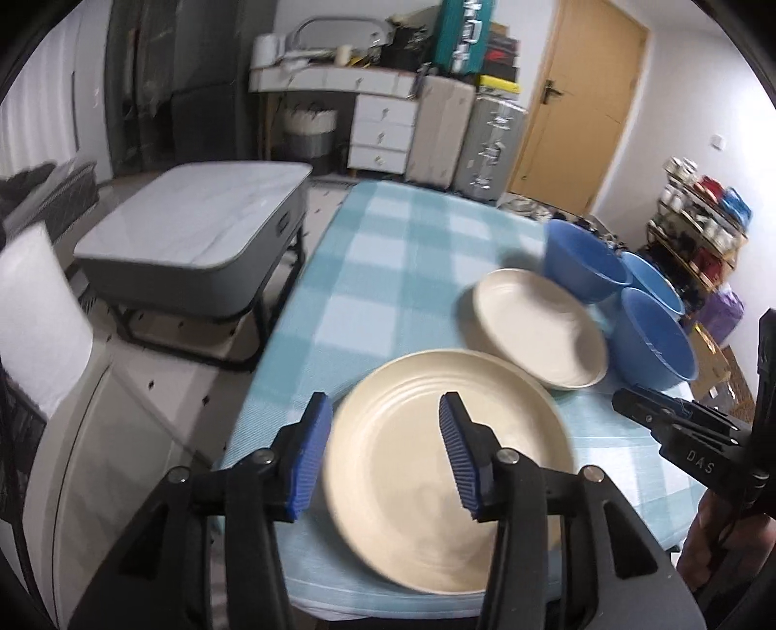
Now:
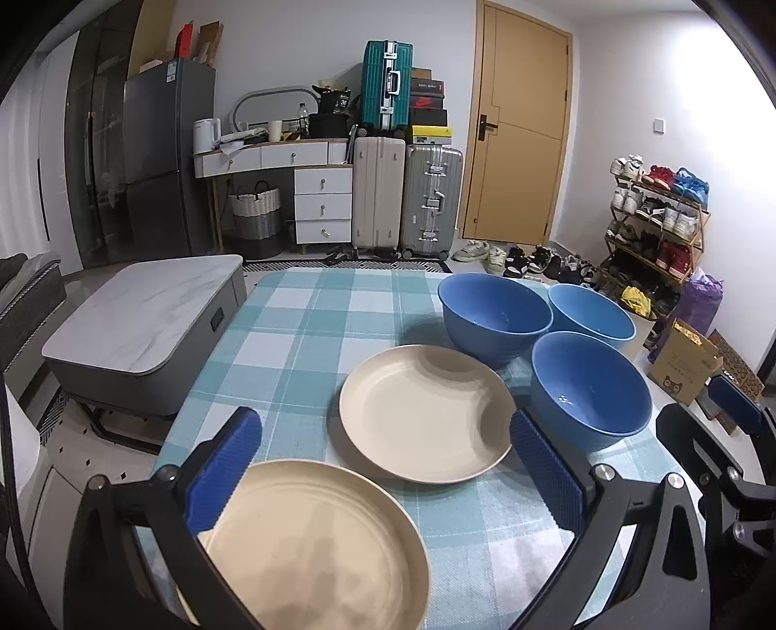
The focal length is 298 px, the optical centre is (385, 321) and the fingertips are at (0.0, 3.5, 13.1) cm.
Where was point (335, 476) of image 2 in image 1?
[487, 368]
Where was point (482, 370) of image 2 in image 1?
[574, 306]
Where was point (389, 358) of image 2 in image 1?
[504, 277]
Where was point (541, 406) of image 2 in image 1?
[623, 348]
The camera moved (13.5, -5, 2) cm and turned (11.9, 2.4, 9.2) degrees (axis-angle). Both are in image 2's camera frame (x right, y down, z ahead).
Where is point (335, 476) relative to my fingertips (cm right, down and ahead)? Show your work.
In image 1: (487, 368)
Lens distortion: too large to triangulate
Depth ≈ 22.5 cm
Right of the camera ≈ -4.2 cm
Down from the camera ≈ 13.1 cm
From the fingertips = (right, down, depth) - fingertips = (-4.2, 13.1, 22.5) - (0.0, 3.5, 13.1) = (-4.2, 9.6, 9.4) cm
Between the fingers? no
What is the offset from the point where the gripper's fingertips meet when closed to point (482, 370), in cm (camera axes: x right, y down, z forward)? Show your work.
In image 1: (574, 306)
Lens distortion: too large to triangulate
Depth ≈ 36.2 cm
Right of the camera ≈ 12.3 cm
Down from the camera ≈ 6.3 cm
From the fingertips = (right, down, depth) - fingertips = (12.3, 6.3, 36.2) - (0.0, 3.5, 13.1) = (12.3, 2.8, 23.1) cm
Between the fingers? no
